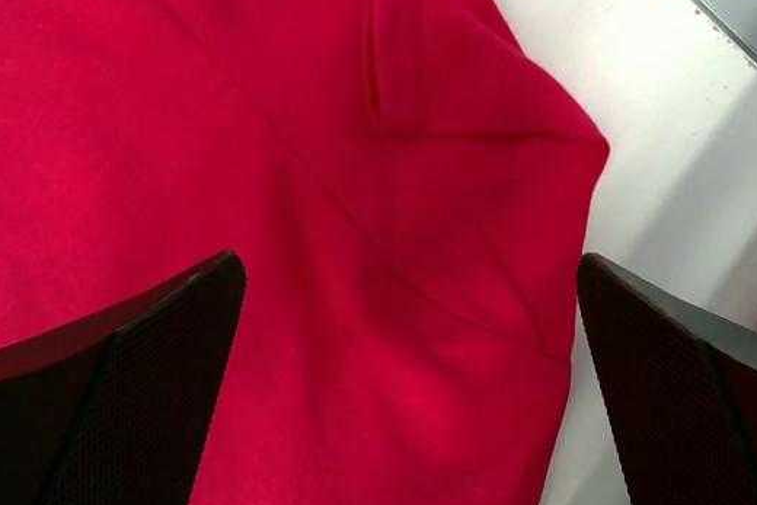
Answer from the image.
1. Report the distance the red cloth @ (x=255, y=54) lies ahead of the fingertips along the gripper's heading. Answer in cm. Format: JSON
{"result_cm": 7.4}
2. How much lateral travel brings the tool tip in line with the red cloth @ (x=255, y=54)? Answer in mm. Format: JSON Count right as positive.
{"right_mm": -51}
